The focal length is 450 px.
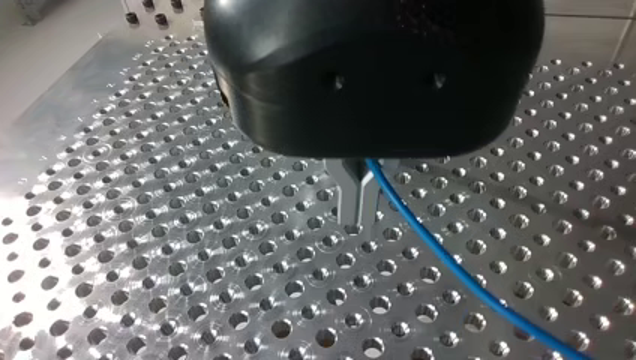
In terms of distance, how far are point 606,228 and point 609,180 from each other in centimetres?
3.4

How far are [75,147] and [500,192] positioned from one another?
261 mm

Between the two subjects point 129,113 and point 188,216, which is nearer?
point 188,216

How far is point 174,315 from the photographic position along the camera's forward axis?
209 mm

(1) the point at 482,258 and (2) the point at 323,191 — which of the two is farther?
(2) the point at 323,191

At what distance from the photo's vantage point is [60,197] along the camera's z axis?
0.266 metres

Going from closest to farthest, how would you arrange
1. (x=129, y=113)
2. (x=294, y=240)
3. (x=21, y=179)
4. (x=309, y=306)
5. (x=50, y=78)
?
(x=309, y=306)
(x=294, y=240)
(x=21, y=179)
(x=129, y=113)
(x=50, y=78)

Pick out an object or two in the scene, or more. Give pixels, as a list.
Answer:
- cable (450, 263)

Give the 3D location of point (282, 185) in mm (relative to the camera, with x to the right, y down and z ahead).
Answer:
(-23, -5, 259)

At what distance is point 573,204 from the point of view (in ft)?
0.768

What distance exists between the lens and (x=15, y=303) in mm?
219

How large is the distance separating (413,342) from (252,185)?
12.5cm

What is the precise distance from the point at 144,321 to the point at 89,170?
11.9 centimetres

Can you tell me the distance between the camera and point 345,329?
198mm

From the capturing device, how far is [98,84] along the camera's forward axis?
0.343m

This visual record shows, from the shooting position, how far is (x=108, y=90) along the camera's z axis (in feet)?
1.104

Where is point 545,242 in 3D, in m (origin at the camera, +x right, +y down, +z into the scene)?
(0.108, 0.023, 0.222)

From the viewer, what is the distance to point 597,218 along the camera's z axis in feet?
0.746
